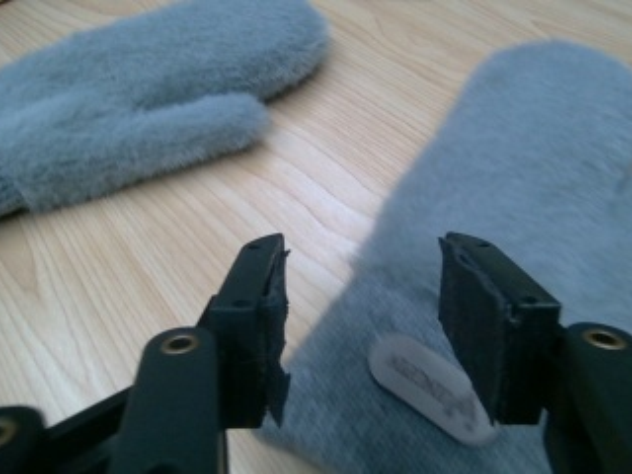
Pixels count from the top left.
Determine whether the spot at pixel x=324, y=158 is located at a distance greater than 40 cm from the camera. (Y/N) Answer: N
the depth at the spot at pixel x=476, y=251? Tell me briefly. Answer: That's 9.1 cm.
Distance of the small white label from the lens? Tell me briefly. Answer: About 13.1 cm.
